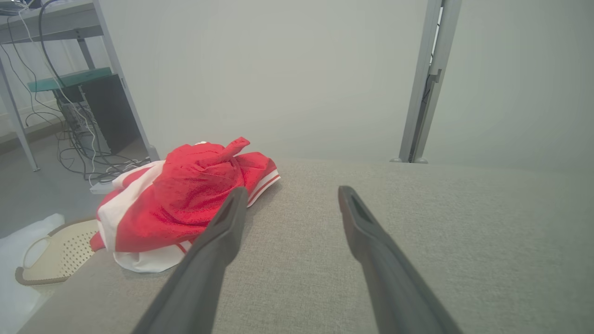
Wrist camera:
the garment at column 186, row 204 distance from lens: 24 centimeters
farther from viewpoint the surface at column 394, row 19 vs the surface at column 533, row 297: the surface at column 394, row 19
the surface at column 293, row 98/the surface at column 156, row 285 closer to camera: the surface at column 156, row 285
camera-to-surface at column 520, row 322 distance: 18 centimeters
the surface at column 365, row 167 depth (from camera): 43 centimeters
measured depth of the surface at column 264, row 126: 77 centimeters
